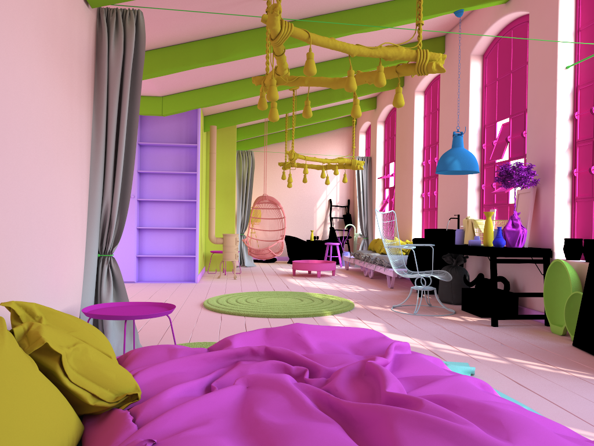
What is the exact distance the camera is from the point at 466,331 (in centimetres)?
507

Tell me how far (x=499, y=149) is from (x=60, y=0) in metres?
5.59

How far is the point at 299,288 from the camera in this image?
27.1 feet

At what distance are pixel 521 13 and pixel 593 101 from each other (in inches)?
70.9

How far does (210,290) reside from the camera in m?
7.79

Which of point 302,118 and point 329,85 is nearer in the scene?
point 329,85

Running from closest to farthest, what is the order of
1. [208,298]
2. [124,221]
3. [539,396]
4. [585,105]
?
1. [539,396]
2. [124,221]
3. [585,105]
4. [208,298]

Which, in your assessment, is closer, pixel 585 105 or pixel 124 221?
pixel 124 221

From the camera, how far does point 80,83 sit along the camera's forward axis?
3.76 m

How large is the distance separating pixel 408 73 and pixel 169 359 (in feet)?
10.2

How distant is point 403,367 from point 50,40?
279cm

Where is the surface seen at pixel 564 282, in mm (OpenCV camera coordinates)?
(2667, 533, 5124)

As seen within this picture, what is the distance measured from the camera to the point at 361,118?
547 inches

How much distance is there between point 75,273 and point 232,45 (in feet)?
11.2

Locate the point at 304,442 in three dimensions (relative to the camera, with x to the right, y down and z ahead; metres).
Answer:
(0.02, 0.60, 1.46)

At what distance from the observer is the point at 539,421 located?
6.49 feet

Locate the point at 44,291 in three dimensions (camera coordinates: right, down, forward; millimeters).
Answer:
(-1527, 377, 3117)

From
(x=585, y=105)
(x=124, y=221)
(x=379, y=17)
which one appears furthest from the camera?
(x=379, y=17)

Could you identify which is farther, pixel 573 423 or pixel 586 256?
pixel 586 256

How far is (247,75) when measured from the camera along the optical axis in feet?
25.8

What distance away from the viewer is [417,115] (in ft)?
32.1

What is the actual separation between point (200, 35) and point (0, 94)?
3621mm

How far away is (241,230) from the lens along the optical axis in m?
12.3
